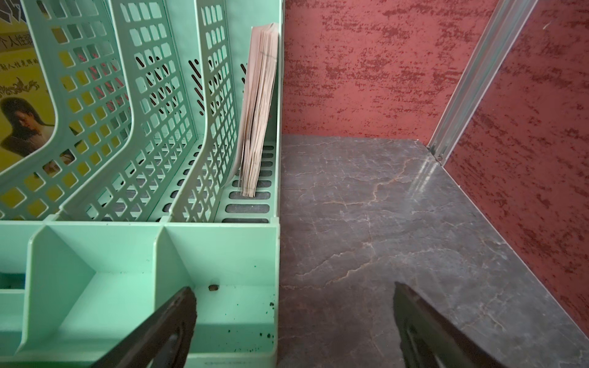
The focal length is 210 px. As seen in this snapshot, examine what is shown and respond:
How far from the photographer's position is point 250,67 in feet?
0.69

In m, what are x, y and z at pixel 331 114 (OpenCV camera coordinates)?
(0.083, -0.127, 0.423)

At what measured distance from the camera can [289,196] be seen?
30.6cm

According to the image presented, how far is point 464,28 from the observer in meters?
0.34

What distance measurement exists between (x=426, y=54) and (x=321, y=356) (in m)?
0.45

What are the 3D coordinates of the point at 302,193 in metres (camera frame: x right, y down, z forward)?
(0.017, 0.018, 0.311)

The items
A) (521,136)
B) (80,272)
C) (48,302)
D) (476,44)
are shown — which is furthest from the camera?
(476,44)

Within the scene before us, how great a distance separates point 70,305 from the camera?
175 mm

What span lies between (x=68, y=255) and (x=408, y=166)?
1.476 feet

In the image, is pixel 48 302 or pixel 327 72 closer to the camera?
pixel 48 302

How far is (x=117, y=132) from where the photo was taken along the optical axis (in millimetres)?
305

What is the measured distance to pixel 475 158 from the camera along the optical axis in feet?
1.22

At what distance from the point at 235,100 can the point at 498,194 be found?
44.8cm

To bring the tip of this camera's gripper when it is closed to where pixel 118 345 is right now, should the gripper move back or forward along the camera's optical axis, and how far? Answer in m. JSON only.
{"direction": "back", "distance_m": 0.033}

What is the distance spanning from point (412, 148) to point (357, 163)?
13.6 cm

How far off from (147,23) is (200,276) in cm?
29.0

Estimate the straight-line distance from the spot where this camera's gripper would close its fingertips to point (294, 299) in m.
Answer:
0.12

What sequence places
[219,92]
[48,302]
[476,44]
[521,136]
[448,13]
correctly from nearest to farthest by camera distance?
[48,302] → [219,92] → [521,136] → [448,13] → [476,44]

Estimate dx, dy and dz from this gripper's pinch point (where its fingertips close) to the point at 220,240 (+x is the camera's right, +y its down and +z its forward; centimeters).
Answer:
(-5.8, -0.6, 7.1)

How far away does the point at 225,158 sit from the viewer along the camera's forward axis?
1.005ft

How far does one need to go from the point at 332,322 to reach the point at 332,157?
0.26 m

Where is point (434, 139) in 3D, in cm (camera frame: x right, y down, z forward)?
(30.8, -8.3, 44.3)

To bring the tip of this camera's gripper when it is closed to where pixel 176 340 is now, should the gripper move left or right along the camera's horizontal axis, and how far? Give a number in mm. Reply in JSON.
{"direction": "left", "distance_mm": 47}

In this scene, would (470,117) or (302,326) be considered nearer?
(302,326)

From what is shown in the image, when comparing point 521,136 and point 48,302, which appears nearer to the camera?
point 48,302

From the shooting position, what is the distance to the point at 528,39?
29.7 centimetres

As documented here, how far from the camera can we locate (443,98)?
0.40 meters
